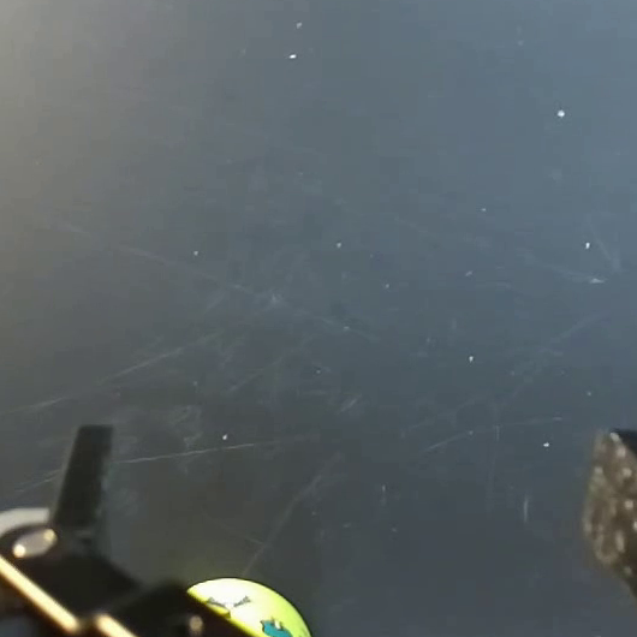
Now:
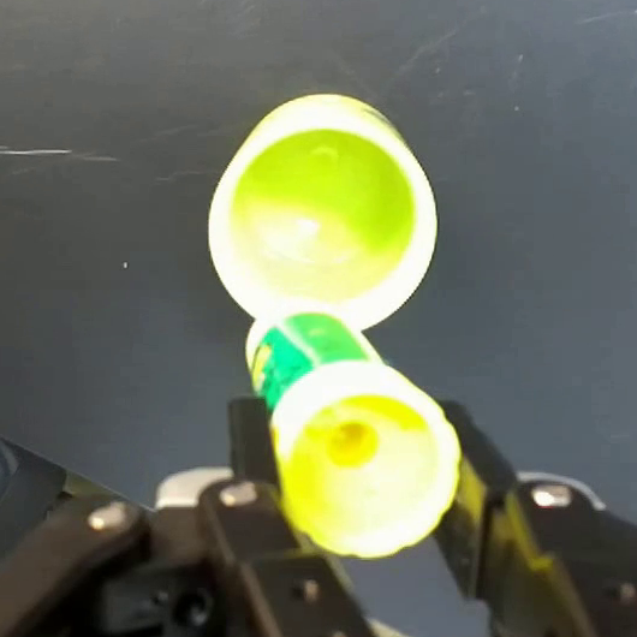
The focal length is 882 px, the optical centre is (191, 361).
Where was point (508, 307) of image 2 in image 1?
out of view
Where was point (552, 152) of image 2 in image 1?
[436, 558]
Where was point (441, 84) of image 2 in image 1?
[320, 523]
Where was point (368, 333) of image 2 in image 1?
out of view
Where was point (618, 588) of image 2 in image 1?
on the gripper
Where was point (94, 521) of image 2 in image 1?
on the gripper
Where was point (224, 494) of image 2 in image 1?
on the gripper
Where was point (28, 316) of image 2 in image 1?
out of view
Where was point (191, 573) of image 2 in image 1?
on the gripper
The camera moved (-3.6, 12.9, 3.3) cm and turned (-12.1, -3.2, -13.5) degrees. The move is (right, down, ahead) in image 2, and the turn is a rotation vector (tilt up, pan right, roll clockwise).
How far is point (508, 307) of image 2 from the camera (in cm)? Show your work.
In image 1: out of view, so can't triangulate
Depth ≈ 43.5 cm
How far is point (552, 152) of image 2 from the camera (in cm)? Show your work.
In image 1: (436, 558)
Lens distortion: small
Corrected for the turn = (436, 558) rotated by (12.1, 3.2, 13.5) degrees = (450, 428)
Disparity in y = 428 - 152 = 276 px
Pixels from centre = 428 - 361 = 67 px
Depth = (focal length · move down - pixels from centre · move ahead) / disparity = (882 · 12.9 - 67 · 3.3) / 276 = (11377.8 - 221.1) / 276 = 11156.7 / 276 = 40.4 cm
